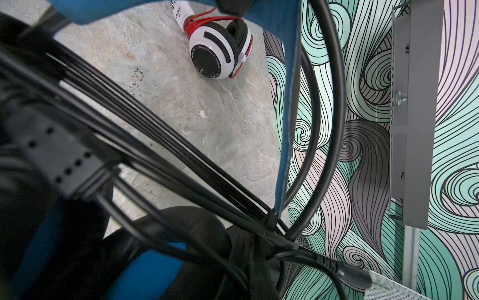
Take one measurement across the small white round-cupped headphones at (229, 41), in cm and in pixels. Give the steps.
Actual size ≈ 14.0 cm
Endpoints: (189, 51), (252, 36)
Size in the image = √((252 - 189)² + (51 - 36)²) = 65 px
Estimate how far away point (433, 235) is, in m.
0.45
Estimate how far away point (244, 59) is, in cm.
35.6
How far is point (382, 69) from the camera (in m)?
0.42
